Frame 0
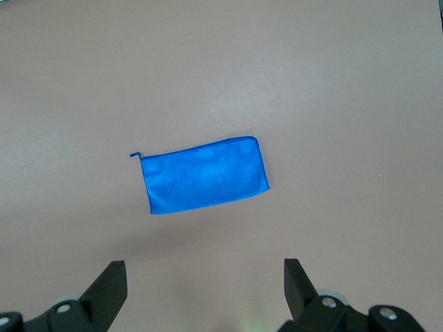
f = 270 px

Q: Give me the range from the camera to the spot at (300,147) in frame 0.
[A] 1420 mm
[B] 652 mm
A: [B]
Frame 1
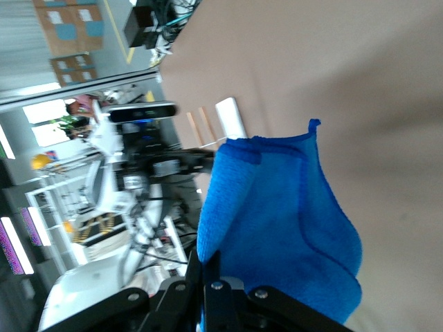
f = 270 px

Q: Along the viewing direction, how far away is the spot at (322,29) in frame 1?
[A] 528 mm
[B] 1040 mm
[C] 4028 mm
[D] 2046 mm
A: [A]
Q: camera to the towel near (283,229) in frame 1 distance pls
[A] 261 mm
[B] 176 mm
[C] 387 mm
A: [B]
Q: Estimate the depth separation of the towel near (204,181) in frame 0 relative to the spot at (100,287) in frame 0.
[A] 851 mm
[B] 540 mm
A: [B]
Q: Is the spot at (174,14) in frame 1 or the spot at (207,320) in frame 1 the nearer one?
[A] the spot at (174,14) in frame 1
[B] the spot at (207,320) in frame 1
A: [B]
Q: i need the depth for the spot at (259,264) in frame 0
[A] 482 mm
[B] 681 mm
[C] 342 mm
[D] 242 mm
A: [B]
